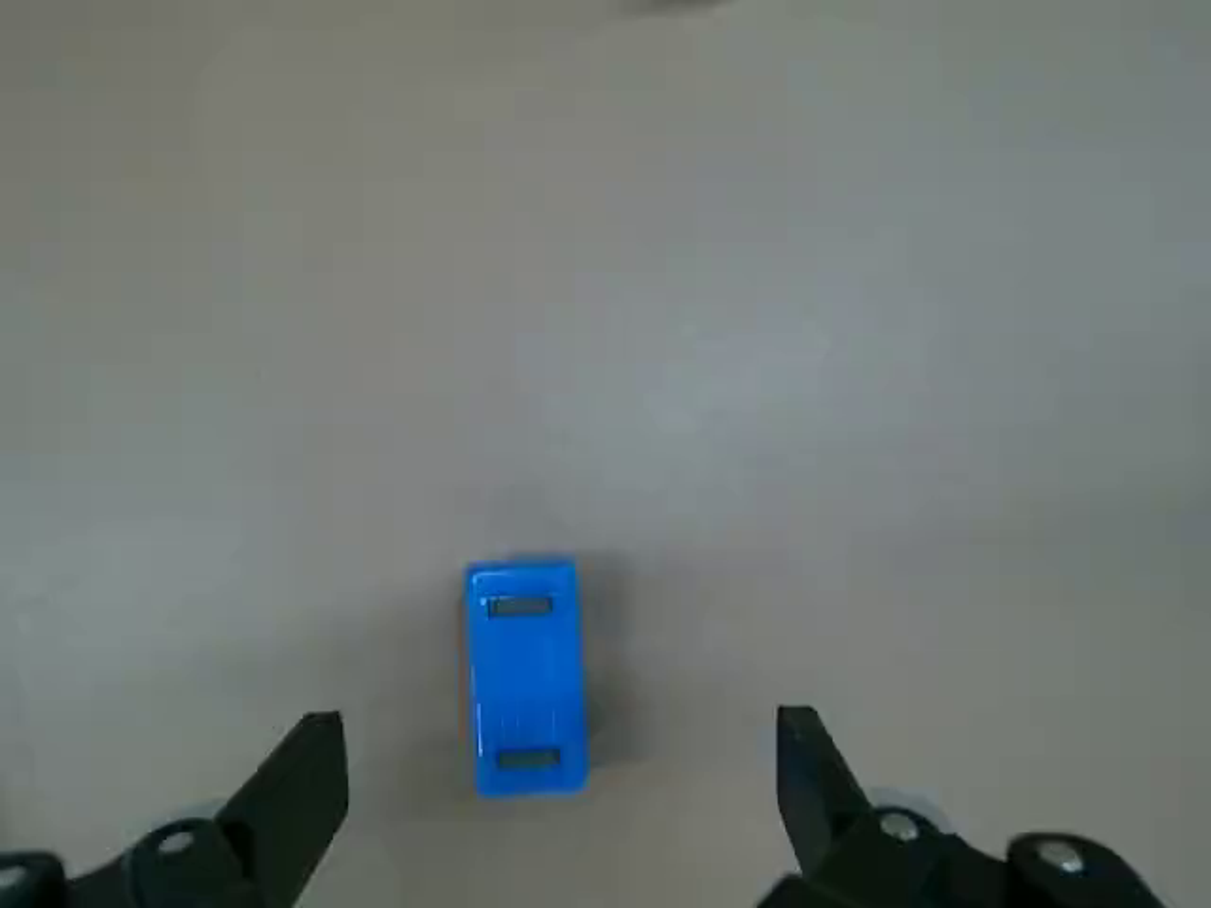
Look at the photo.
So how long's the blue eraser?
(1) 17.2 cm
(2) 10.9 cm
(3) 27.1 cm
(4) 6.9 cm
(2)

